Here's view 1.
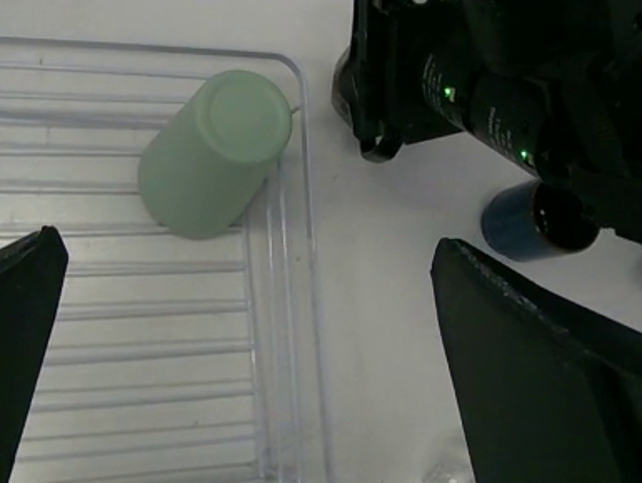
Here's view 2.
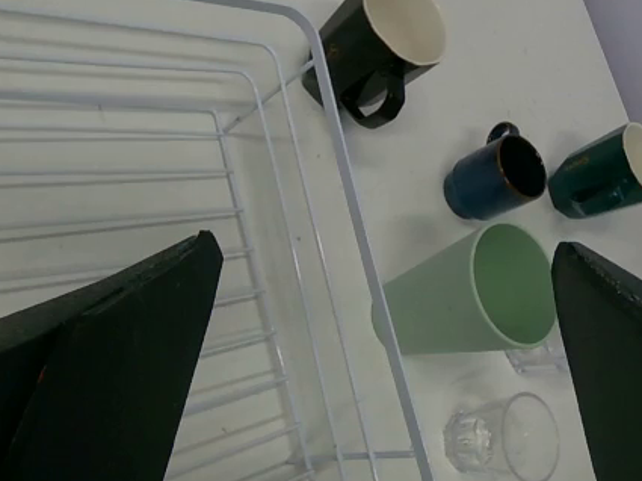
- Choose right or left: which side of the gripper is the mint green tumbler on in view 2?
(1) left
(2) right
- (2)
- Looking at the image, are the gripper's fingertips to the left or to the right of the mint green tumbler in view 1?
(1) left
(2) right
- (2)
